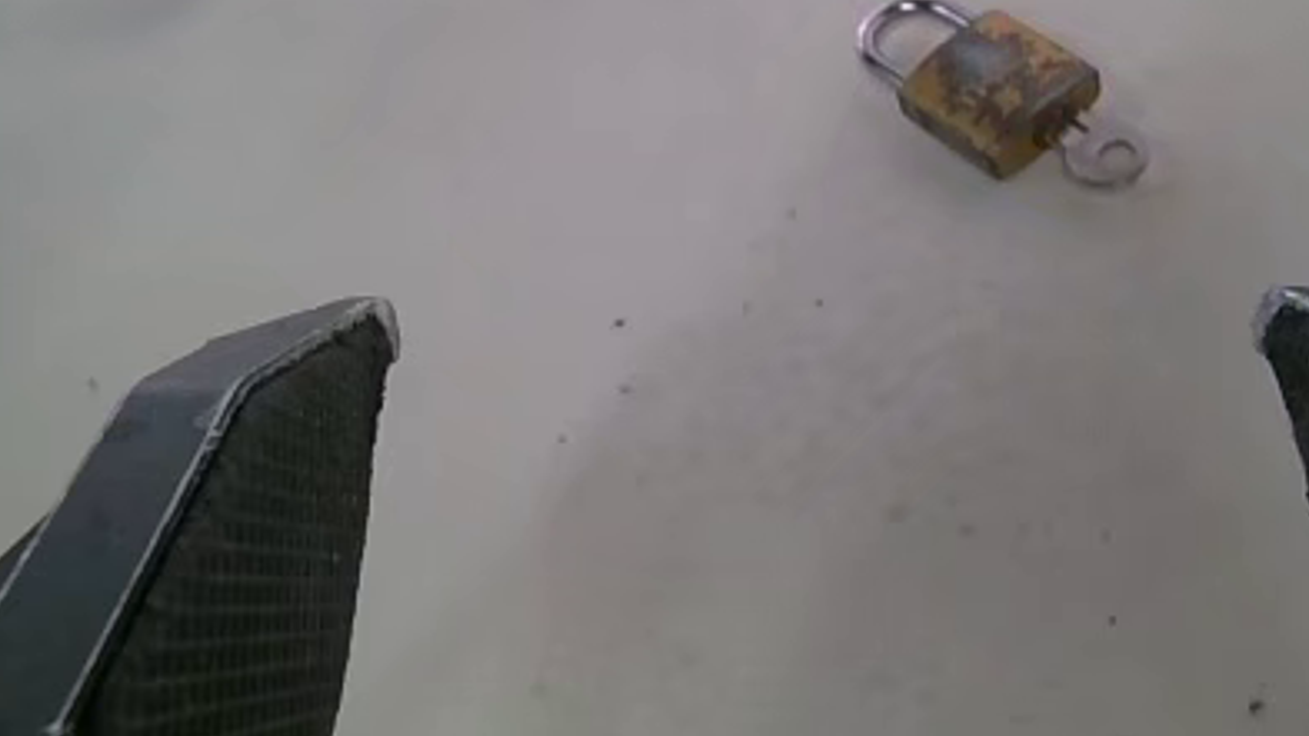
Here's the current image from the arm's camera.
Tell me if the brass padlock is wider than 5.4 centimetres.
no

